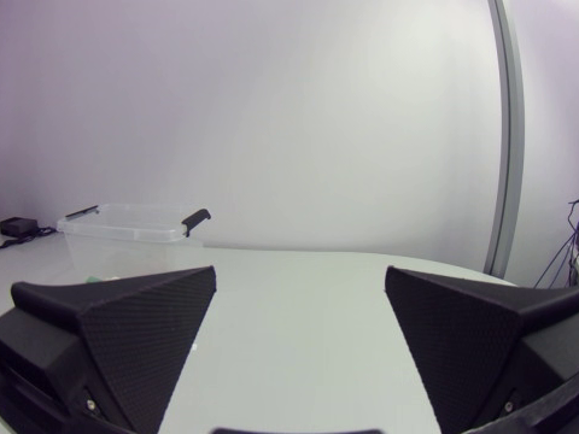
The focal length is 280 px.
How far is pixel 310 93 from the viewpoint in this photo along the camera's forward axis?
721 mm

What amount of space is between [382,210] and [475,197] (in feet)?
1.15

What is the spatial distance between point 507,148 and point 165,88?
3.228ft

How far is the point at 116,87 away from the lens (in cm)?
71.3

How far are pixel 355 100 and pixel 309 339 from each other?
63.5cm

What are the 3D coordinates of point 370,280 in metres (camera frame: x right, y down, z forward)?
(0.190, 0.151, 0.615)

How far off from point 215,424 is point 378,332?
300mm

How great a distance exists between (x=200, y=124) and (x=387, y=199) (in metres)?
0.60

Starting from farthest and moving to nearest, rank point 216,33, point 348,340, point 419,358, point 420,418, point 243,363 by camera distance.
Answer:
1. point 216,33
2. point 348,340
3. point 243,363
4. point 420,418
5. point 419,358

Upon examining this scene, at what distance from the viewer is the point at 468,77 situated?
2.227 ft

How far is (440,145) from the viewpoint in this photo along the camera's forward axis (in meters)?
0.74

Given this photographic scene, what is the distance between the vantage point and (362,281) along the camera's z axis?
610 mm

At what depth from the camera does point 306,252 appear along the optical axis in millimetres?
803

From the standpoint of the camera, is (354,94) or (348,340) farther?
(354,94)

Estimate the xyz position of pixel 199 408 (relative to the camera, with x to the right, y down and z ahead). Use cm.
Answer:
(-11.1, 23.2, 26.0)

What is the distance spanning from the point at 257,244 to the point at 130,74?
2.315 feet

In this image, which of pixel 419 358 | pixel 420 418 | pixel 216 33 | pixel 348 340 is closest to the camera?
pixel 419 358

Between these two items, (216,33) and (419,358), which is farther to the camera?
(216,33)

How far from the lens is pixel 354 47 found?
2.229ft

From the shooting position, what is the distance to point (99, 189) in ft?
2.64

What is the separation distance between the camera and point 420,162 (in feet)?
2.49

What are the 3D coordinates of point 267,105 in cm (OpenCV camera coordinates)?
(-6.6, -31.5, 73.2)

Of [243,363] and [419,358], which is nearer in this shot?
[419,358]
